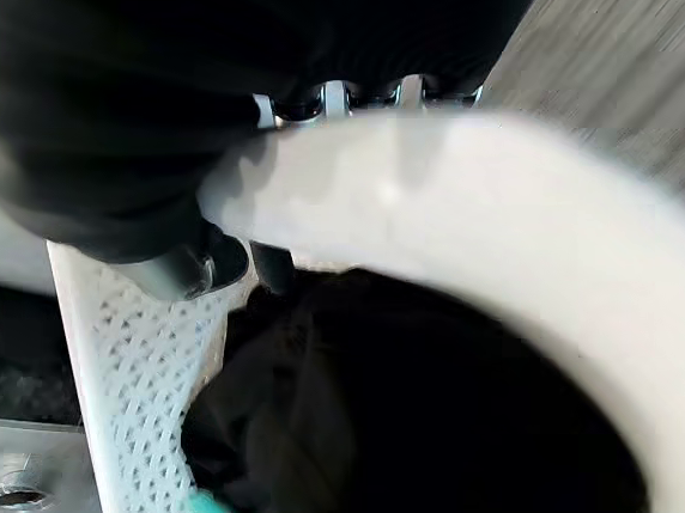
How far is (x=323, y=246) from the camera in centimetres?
7.3

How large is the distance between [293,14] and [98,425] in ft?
0.620

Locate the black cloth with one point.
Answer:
(443, 441)

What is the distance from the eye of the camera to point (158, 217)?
70mm

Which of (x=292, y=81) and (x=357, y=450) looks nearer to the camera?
(x=292, y=81)

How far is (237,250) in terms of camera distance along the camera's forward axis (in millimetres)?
110

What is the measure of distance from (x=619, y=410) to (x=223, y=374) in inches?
5.98

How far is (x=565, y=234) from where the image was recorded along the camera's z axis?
57 millimetres

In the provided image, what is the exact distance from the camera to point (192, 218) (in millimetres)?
80

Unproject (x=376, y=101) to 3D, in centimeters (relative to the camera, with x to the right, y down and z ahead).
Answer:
(0.7, -3.1, 7.8)

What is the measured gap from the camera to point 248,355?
0.161m

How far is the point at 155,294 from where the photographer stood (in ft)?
0.309

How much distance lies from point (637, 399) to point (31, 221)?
0.106 metres

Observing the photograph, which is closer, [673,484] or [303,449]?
[673,484]

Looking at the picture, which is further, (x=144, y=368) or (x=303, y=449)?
(x=144, y=368)

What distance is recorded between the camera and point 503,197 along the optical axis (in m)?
0.057

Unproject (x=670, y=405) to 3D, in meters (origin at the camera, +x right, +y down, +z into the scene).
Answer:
(0.055, 0.025, 0.064)

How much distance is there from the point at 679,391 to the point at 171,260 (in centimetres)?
9.7
